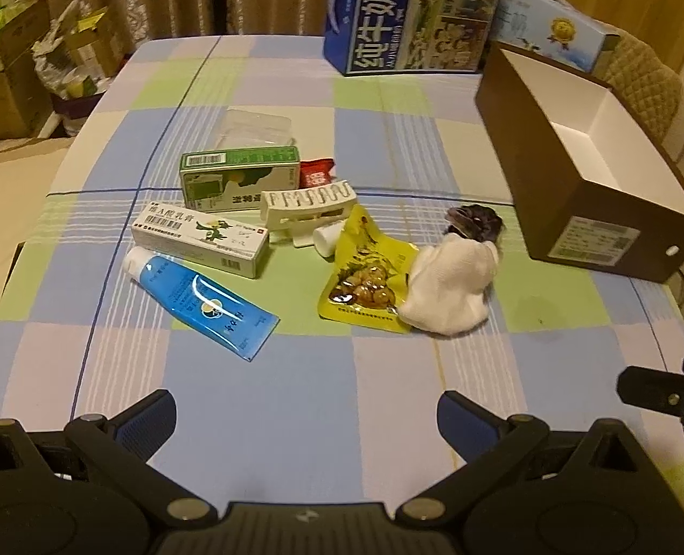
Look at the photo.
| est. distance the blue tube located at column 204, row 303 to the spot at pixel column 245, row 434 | 4.4 in |
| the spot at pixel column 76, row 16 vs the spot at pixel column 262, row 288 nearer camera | the spot at pixel column 262, row 288 |
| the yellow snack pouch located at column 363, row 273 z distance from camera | 13.6 in |
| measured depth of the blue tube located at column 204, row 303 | 12.3 in |
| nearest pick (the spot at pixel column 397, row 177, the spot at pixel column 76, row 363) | the spot at pixel column 76, row 363 |
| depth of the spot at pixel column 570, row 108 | 23.0 in |
